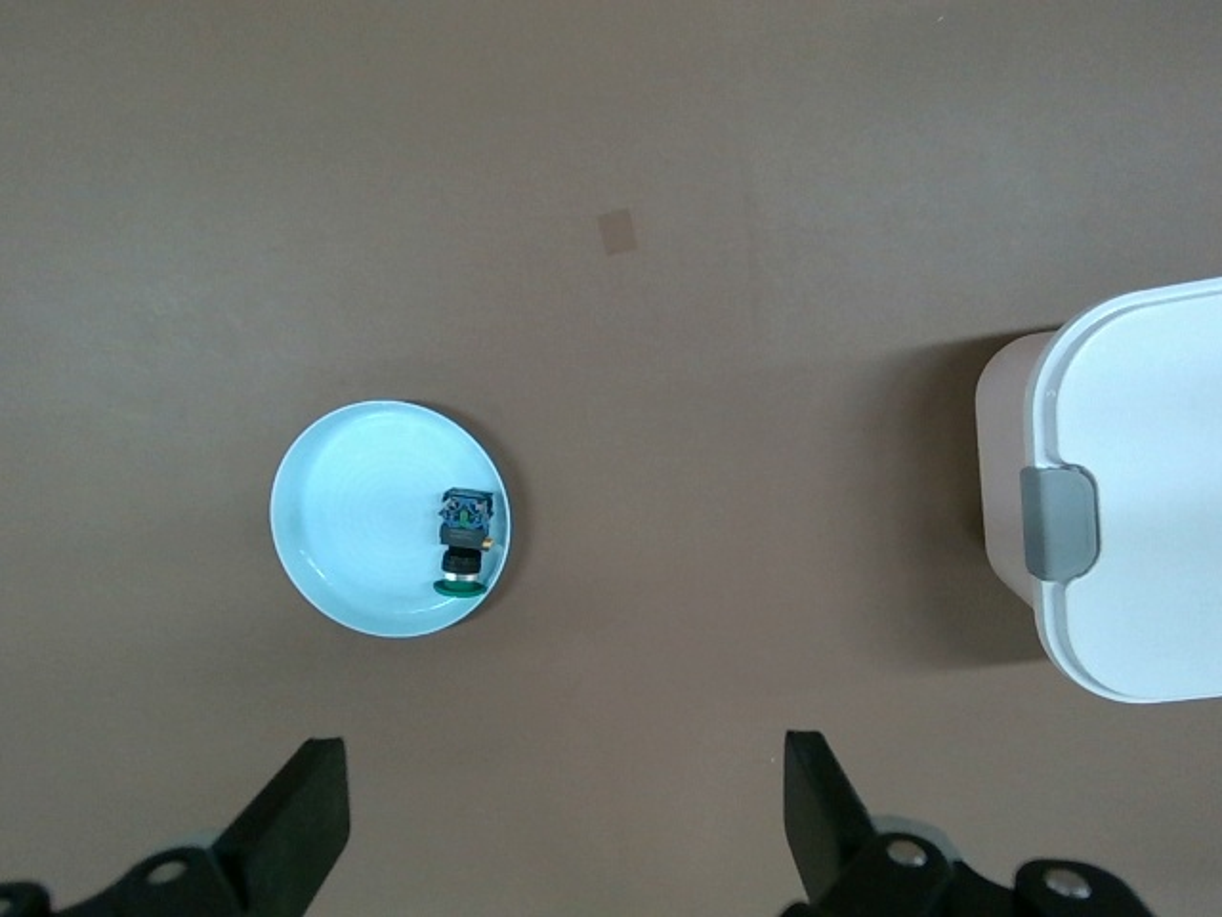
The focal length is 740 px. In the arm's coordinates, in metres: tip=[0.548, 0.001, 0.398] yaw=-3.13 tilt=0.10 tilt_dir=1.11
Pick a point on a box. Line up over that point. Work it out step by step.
Box: at (1146, 480)
Where the gripper would land: (627, 454)
Gap right in the image ≈ 0.287 m
Gap up in the image ≈ 0.008 m, after correcting for the viewing angle (in raw pixels, the point is below the landing spot)
Image right, in the arm's axes = (cos(yaw), sin(yaw)) = (cos(-3.13), sin(-3.13)) = (-1.000, -0.012)
Image up, in the arm's axes = (-sin(yaw), cos(yaw)) = (0.012, -1.000)
Move = gap right × image right + gap up × image up = 0.287 × (-1.000, -0.012) + 0.008 × (0.012, -1.000) = (-0.287, -0.011) m
New position = tip + move = (0.548, 0.001) + (-0.287, -0.011) = (0.261, -0.010) m
Distance to move = √((-0.287)² + (-0.011)²) = 0.287 m
Lined up already (within 0.02 m)? 0.287 ≥ 0.02, so no
